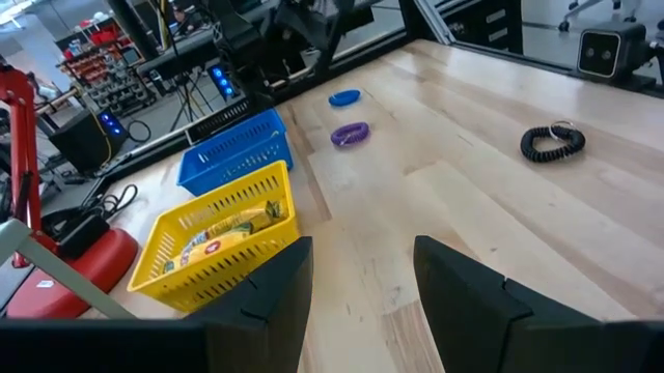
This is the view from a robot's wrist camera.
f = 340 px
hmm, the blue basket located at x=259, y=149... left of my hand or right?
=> left
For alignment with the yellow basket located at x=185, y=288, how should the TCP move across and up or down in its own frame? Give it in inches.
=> 5.5 to the left; 4.8 down
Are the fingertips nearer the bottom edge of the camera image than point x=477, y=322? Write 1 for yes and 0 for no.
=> 0
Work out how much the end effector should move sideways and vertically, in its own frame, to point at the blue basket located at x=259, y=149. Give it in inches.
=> 4.2 to the left; 1.6 down
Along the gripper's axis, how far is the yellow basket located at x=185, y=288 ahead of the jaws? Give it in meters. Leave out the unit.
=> 0.143
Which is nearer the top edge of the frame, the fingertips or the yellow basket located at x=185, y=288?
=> the fingertips
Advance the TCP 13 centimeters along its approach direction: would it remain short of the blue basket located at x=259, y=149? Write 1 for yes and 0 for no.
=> 1
